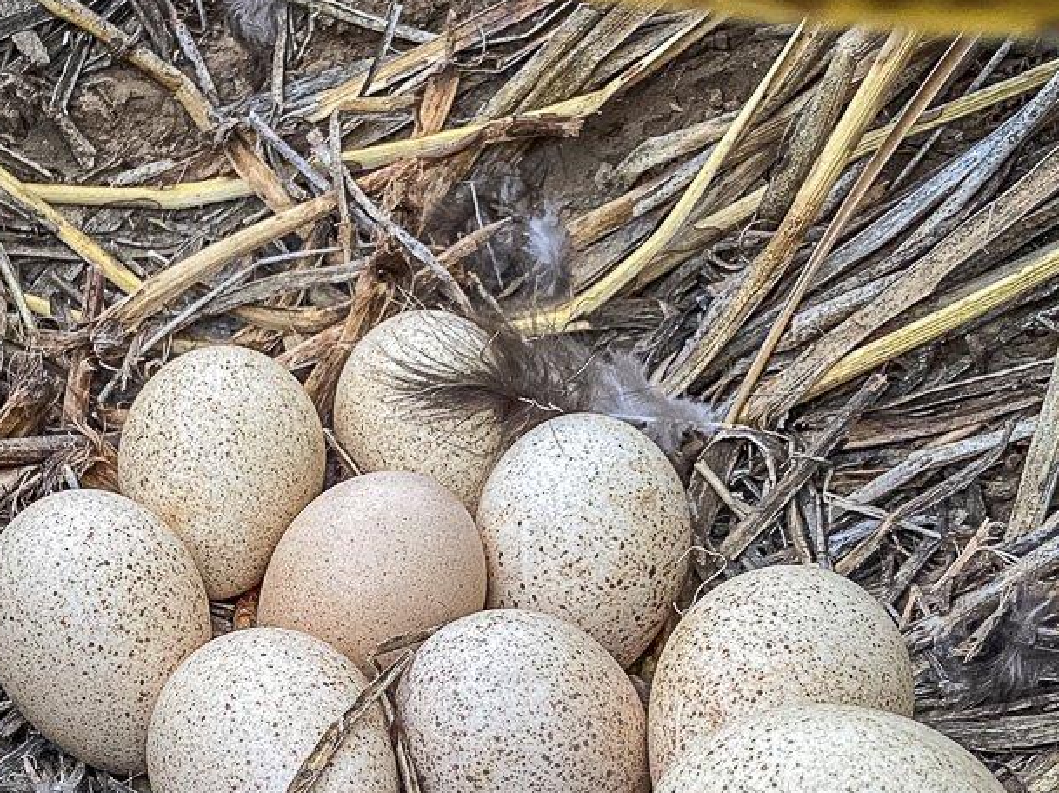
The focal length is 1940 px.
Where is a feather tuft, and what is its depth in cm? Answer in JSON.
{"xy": [538, 388], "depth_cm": 40.9}
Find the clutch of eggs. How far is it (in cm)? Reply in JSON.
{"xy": [508, 680], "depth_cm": 35.3}
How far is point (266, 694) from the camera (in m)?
0.356
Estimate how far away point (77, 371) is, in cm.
42.2
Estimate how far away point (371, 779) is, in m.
0.356
